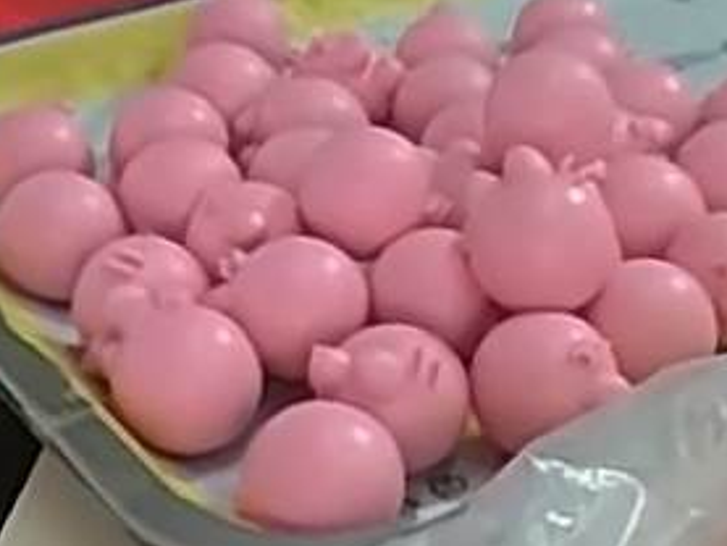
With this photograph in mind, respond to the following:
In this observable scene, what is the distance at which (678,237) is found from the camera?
364mm

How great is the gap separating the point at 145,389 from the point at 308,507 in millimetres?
56

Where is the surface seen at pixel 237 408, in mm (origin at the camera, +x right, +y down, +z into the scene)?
(-25, 27, 339)

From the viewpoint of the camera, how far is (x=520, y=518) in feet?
0.87

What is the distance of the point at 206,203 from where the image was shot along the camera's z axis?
1.241 ft

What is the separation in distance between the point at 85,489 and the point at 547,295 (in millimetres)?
97

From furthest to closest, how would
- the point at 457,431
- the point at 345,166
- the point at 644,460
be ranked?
the point at 345,166 > the point at 457,431 > the point at 644,460

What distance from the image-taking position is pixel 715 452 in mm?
284

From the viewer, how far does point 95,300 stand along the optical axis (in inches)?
14.09

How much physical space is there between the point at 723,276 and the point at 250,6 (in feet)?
0.62

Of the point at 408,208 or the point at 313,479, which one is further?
the point at 408,208

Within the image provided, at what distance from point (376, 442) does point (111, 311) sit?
0.08m

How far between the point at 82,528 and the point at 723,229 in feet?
0.50

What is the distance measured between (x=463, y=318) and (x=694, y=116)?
0.344ft

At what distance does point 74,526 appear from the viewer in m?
0.31

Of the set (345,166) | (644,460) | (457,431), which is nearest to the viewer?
(644,460)

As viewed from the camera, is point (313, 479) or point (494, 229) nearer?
point (313, 479)

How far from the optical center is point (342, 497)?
300mm

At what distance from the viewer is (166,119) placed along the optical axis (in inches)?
16.49

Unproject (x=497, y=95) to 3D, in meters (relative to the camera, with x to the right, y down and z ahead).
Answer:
(0.031, -0.041, 0.391)

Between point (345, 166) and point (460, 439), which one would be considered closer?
point (460, 439)

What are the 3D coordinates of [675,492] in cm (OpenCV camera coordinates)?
(5.2, 3.7, 28.0)

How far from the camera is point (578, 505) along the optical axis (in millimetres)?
273
